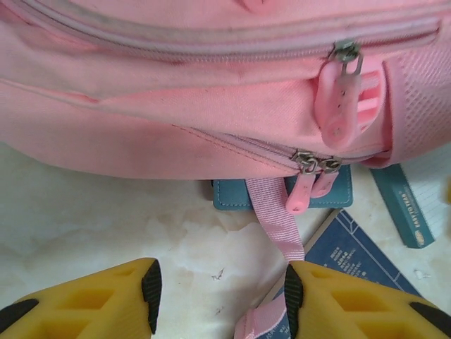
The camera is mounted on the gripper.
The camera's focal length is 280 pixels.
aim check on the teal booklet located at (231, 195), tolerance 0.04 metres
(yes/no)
Yes
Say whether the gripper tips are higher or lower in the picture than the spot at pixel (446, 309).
Higher
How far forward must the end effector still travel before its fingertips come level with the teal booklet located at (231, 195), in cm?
8.1
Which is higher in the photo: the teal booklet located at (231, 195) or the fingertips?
The teal booklet located at (231, 195)
